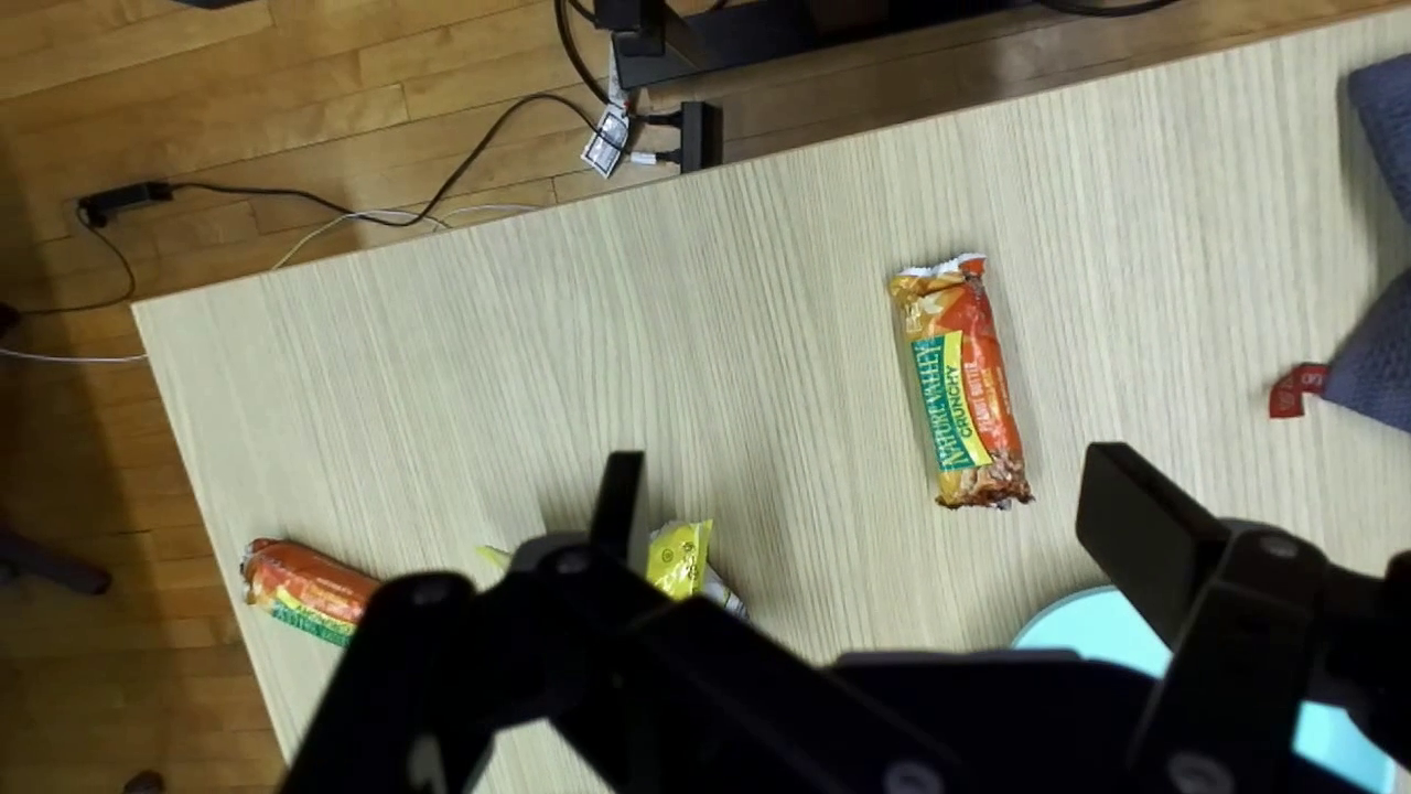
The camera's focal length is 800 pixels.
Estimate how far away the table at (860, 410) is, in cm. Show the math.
Real span ≈ 65.5 cm
Opposite edges: (219, 558), (1368, 293)
Apparent span = sqrt((1368 - 219)^2 + (558 - 293)^2) = 1179 px
Depth = focal length * real span / apparent span = 800 * 65.5 / 1179 = 44.4 cm
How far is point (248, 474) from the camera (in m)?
0.51
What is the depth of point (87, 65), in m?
1.26
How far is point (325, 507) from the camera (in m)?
0.50
